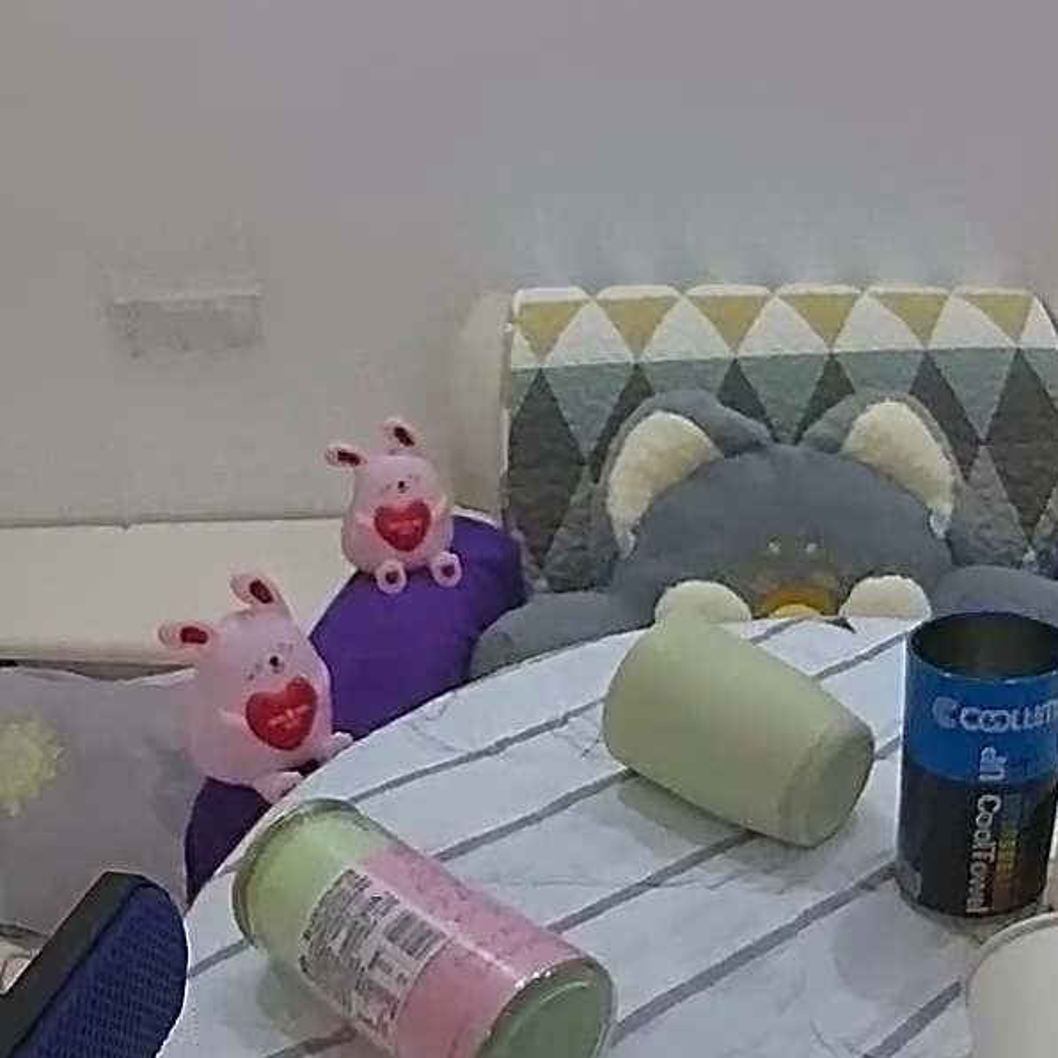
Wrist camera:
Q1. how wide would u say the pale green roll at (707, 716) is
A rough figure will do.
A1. Looks like 7 centimeters.

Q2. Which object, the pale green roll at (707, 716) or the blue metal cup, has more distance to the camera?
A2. The pale green roll sits farther back.

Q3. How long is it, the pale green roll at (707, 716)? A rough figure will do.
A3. Looks like 12 centimeters.

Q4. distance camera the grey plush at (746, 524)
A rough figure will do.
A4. The grey plush at (746, 524) sits about 109 centimeters away.

